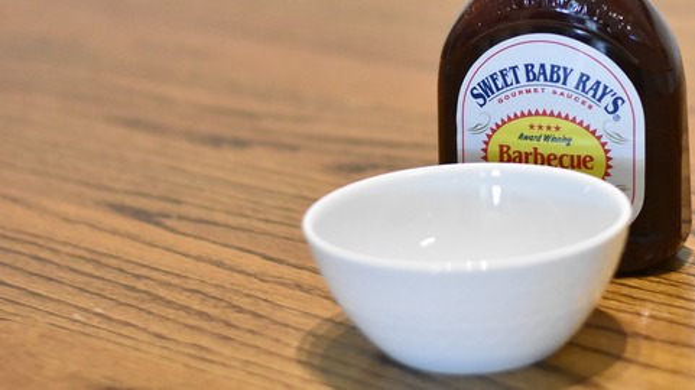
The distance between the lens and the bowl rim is 77.1 centimeters.
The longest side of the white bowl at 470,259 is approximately 11.1 centimeters.
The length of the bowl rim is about 12.0 centimeters.
